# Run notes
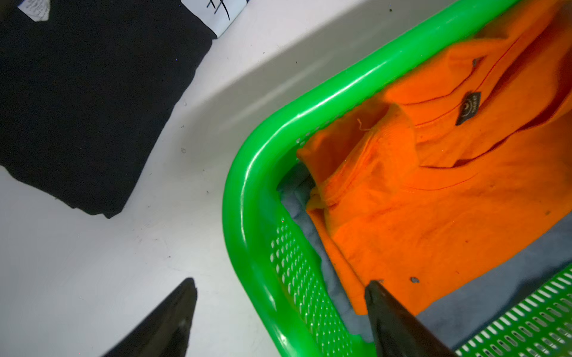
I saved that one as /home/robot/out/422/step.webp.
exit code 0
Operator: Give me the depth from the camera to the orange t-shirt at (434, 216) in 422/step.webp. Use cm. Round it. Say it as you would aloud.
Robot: Nineteen centimetres.
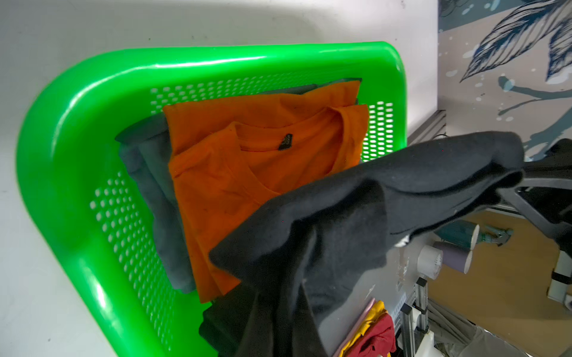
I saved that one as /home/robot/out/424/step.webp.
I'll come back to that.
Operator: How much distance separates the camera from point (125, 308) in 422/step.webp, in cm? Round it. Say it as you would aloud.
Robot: Twenty-one centimetres.
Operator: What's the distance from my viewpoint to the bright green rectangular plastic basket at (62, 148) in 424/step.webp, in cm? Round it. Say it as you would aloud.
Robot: Ten centimetres.
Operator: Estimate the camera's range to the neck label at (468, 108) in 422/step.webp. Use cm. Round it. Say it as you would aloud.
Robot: Sixteen centimetres.
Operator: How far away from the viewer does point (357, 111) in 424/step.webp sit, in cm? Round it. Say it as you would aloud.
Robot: Twenty-six centimetres.
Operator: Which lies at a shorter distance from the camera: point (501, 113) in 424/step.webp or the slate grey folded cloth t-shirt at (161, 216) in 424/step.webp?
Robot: The slate grey folded cloth t-shirt at (161, 216) in 424/step.webp.
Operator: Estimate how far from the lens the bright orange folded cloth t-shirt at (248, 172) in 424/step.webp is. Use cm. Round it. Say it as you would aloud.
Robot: Nineteen centimetres.
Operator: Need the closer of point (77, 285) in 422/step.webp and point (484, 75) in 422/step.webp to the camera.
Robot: Point (484, 75) in 422/step.webp.
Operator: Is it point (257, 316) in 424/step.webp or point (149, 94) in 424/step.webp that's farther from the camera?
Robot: Point (149, 94) in 424/step.webp.
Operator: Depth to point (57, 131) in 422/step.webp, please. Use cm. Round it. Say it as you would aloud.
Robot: Nineteen centimetres.
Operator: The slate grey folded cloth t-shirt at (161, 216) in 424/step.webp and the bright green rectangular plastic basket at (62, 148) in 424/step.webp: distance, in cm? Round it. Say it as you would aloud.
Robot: Ten centimetres.
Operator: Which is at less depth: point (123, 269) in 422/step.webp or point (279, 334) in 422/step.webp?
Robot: Point (279, 334) in 422/step.webp.
